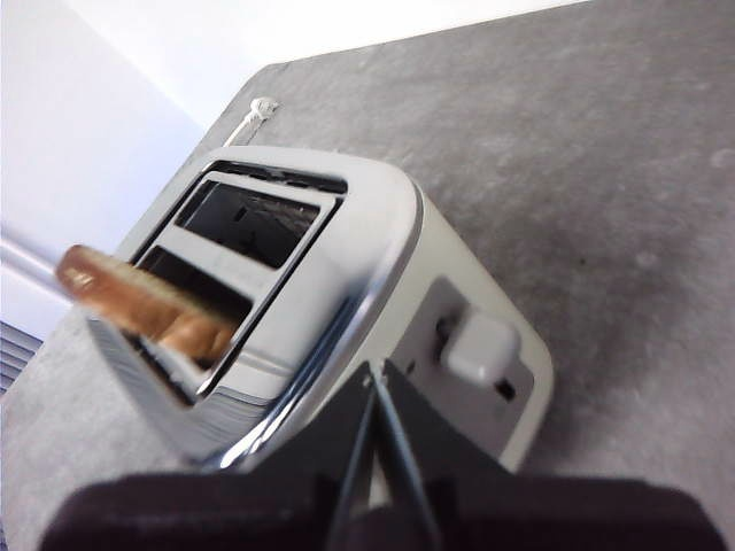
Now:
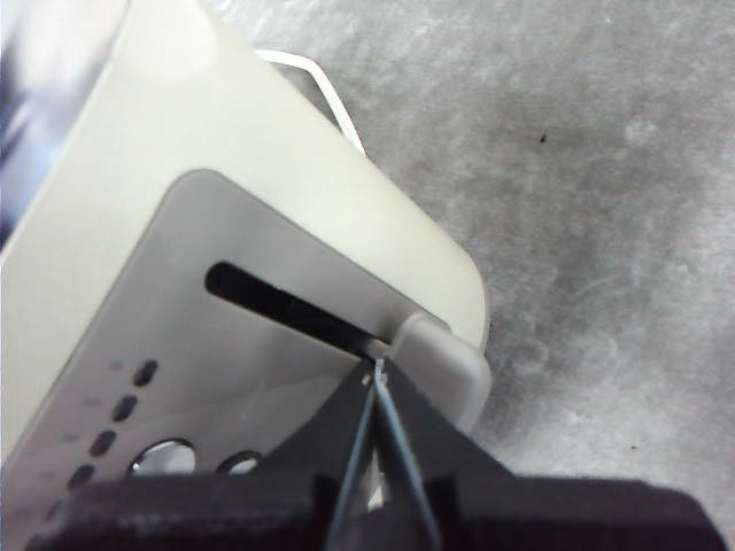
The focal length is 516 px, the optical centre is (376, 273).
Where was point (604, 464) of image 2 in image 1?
[635, 469]
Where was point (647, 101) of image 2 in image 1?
[650, 240]
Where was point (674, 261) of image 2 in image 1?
[672, 341]
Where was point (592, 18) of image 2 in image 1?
[611, 186]
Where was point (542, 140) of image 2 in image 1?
[582, 262]
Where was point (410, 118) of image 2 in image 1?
[486, 244]
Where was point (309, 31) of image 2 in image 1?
hidden
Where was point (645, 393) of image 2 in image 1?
[659, 423]
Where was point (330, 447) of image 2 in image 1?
on the gripper
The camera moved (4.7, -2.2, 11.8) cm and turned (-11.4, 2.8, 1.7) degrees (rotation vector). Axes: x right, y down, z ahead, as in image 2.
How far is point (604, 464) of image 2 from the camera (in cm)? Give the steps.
Same point in image 1: (635, 469)
Lens distortion: small
Without the rotation = (635, 469) rotated by (11.4, -2.8, -1.7) degrees = (596, 349)
Parallax in y = 349 - 464 = -115 px
Pixels from centre = 349 - 273 = 76 px
Depth = (focal length · move down - pixels from centre · move ahead) / parallax = (516 · (-2.2) - 76 · 11.8) / (-115) = (-1135.2 - 896.8) / (-115) = -2032 / (-115) = 17.7 cm
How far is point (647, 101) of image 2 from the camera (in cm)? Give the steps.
Same point in image 1: (650, 240)
Lens distortion: small
Without the rotation = (650, 240) rotated by (11.4, -2.8, -1.7) degrees = (625, 128)
Parallax in y = 128 - 101 = 27 px
Pixels from centre = 128 - 273 = -145 px
Depth = (focal length · move down - pixels from centre · move ahead) / parallax = (516 · (-2.2) - (-145) · 11.8) / 27 = (-1135.2 - (-1711)) / 27 = 575.8 / 27 = 21.3 cm
